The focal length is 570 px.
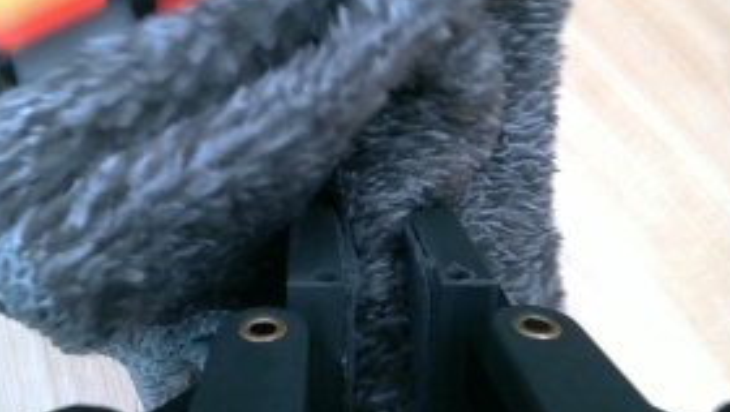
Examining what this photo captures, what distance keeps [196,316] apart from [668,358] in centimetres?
14.9

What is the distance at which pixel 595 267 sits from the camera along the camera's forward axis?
0.188 m

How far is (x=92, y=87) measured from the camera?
7.3 centimetres

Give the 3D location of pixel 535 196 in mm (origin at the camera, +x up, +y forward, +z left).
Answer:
(2, 116, -34)

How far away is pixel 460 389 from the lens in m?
0.078

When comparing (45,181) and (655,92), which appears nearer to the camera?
(45,181)

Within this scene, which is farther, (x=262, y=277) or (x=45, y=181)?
(x=262, y=277)

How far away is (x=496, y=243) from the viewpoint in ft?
0.362

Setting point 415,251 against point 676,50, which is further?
point 676,50

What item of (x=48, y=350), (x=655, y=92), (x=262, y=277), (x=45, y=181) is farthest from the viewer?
(x=655, y=92)

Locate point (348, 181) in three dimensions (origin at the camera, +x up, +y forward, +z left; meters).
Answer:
(0.004, 0.095, 0.003)

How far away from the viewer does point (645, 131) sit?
21.5 centimetres

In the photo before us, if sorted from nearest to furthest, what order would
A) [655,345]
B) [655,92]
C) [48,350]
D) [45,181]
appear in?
[45,181]
[48,350]
[655,345]
[655,92]

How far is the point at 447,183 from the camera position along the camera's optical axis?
9.8 centimetres

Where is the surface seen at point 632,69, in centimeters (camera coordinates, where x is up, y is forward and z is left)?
(5.4, 22.8, -10.4)

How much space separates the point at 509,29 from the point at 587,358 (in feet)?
0.201

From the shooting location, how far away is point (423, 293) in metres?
0.080

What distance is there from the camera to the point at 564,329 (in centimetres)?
7.1

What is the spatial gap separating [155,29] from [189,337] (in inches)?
1.84

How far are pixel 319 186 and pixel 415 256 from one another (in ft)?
0.068

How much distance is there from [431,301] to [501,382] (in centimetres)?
1.5

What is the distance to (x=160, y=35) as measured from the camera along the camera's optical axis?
76 millimetres

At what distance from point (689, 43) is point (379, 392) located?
22.0 centimetres
